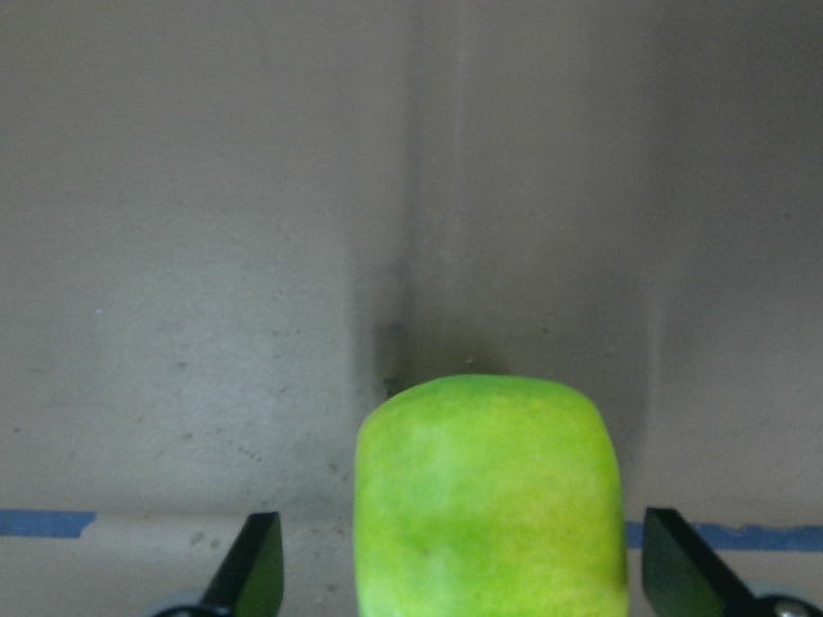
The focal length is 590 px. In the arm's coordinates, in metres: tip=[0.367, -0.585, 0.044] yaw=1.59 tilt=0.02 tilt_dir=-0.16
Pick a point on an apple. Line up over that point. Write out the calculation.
Apple: pixel (490, 501)
Where the gripper would land: (459, 527)
Offset right in the image ≈ 0.005 m
Offset up in the image ≈ 0.018 m
Image right, in the arm's axes = (cos(yaw), sin(yaw)) = (cos(1.59), sin(1.59)) = (-0.019, 1.000)
Image up, in the arm's axes = (-sin(yaw), cos(yaw)) = (-1.000, -0.019)
Move = offset right × image right + offset up × image up = 0.005 × (-0.019, 1.000) + 0.018 × (-1.000, -0.019) = (-0.018, 0.005) m
Goal = tip + move = (0.367, -0.585) + (-0.018, 0.005) = (0.349, -0.580) m
Length of the move = √((-0.018)² + 0.005²) = 0.019 m
Lined up before moving (within 0.02 m)? 0.019 < 0.02, so yes
